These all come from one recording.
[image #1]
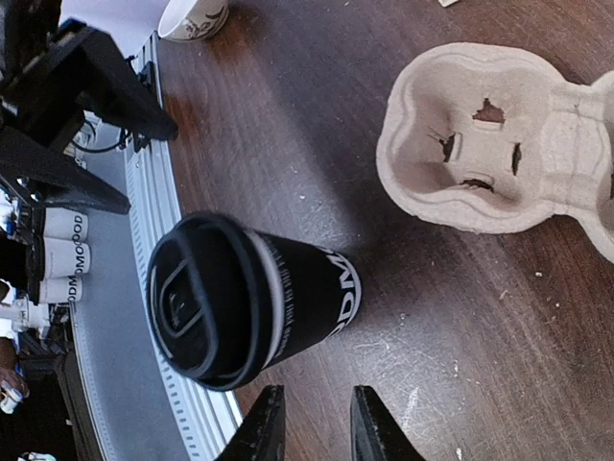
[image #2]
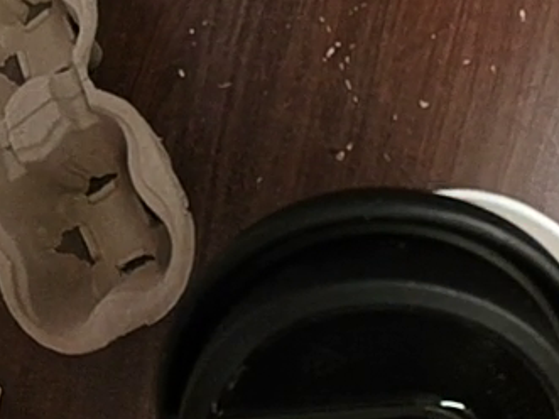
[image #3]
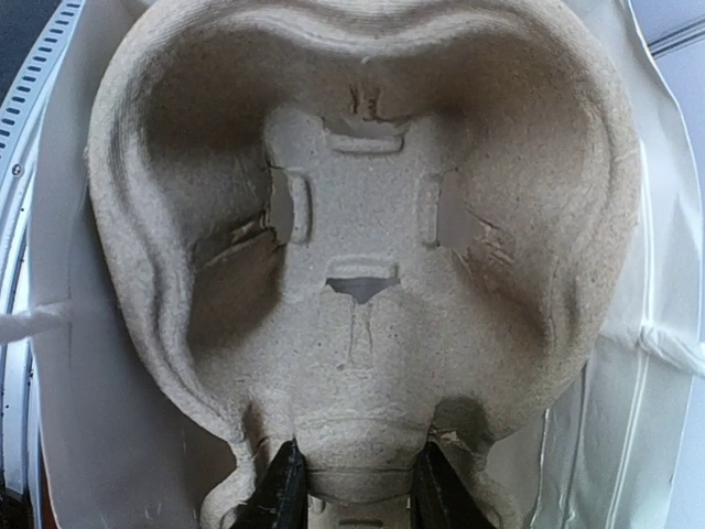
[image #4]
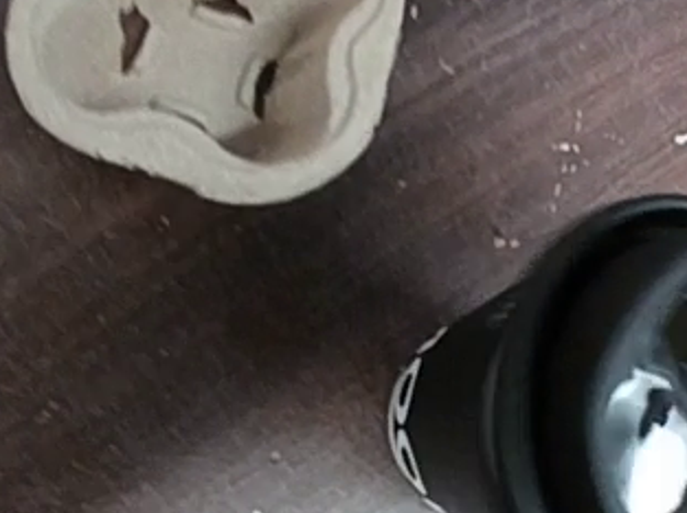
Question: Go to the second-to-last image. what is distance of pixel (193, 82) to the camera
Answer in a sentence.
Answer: The camera sees pixel (193, 82) at a depth of 6 centimetres.

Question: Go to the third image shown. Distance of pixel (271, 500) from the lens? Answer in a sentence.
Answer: The distance from the camera to pixel (271, 500) is 6 centimetres.

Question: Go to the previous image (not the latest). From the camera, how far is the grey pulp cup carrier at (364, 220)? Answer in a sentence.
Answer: The z-distance from the camera to the grey pulp cup carrier at (364, 220) is 10 centimetres.

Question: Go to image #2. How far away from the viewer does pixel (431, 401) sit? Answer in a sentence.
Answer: Pixel (431, 401) appears at a camera distance of 8 centimetres.

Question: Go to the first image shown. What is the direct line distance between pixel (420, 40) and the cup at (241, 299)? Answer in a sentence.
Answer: The segment joining pixel (420, 40) and the cup at (241, 299) has a length of 23 centimetres.

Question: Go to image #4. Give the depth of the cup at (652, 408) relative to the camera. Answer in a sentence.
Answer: The camera's distance to the cup at (652, 408) comes out to 11 centimetres.

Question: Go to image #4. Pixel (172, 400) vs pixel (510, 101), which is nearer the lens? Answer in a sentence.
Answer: Of pixel (172, 400) and pixel (510, 101), the camera is closer to pixel (172, 400).

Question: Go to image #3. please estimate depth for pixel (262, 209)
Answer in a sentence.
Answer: The camera is separated from pixel (262, 209) by 9 centimetres.

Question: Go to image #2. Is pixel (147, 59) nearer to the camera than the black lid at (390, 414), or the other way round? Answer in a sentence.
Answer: Of the black lid at (390, 414) and pixel (147, 59), the camera is closer to the black lid at (390, 414).

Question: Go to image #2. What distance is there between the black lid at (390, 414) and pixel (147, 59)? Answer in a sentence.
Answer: The Euclidean distance from the black lid at (390, 414) to pixel (147, 59) measures 24 centimetres.

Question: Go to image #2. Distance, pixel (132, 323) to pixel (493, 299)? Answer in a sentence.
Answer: The distance of pixel (132, 323) from pixel (493, 299) is about 18 centimetres.

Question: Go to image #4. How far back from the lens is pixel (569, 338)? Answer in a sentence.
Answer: Pixel (569, 338) appears at a camera distance of 12 centimetres.

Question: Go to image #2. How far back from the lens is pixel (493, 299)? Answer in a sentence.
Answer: The distance between the lens and pixel (493, 299) is 8 centimetres.

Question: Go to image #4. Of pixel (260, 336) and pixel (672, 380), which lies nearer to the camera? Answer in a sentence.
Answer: Between pixel (260, 336) and pixel (672, 380), the one closer to the camera is pixel (672, 380).

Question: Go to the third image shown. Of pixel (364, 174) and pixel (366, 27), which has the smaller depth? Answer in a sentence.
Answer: Looking at pixel (364, 174) and pixel (366, 27), the camera sits closer to pixel (366, 27).

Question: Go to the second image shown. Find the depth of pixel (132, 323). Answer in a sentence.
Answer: From where the picture was taken, pixel (132, 323) is about 23 centimetres away.

